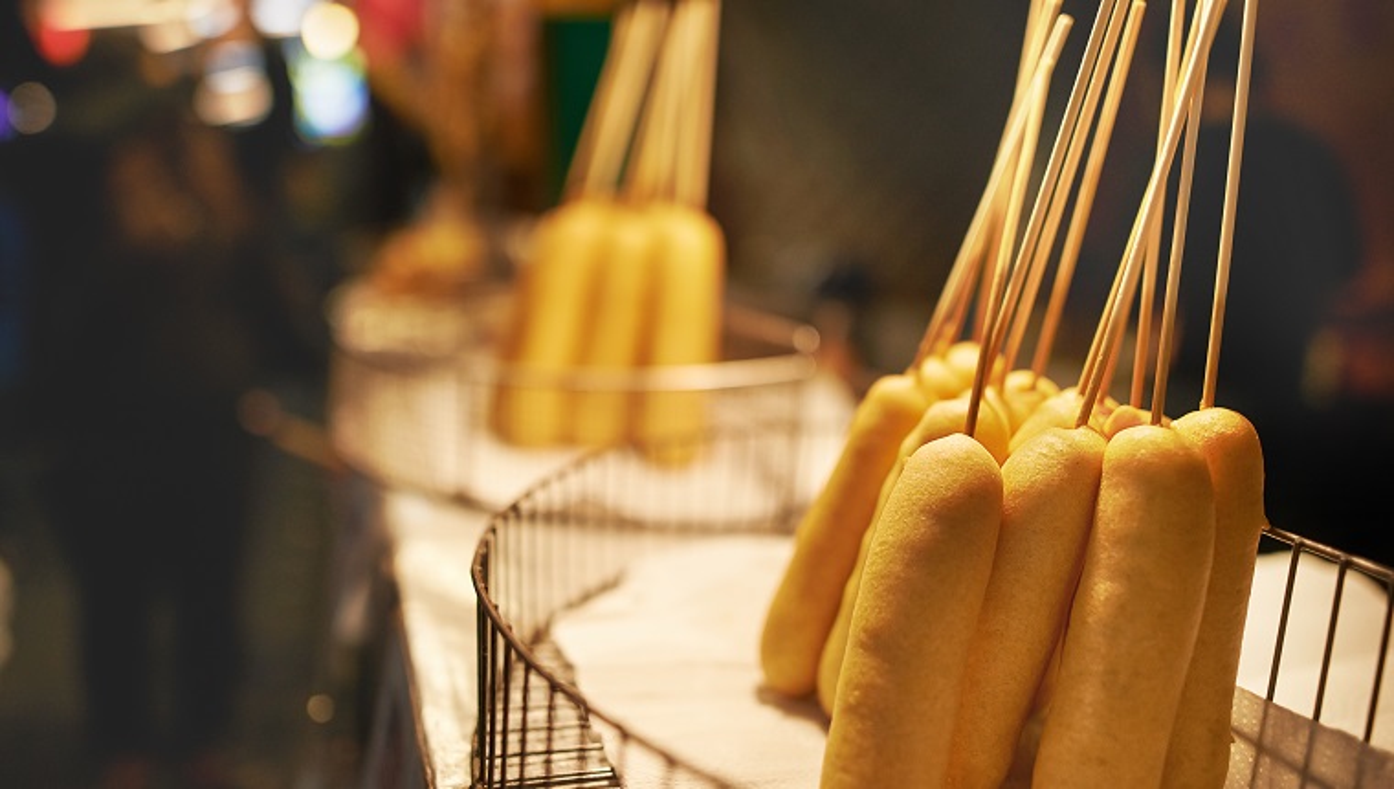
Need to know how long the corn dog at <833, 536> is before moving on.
0.127 m
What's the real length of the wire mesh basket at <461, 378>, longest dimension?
0.278 m
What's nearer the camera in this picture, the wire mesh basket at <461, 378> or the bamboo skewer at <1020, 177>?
The bamboo skewer
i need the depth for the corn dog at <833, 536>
0.738 m
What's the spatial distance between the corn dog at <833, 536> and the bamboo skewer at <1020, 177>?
0.151 m
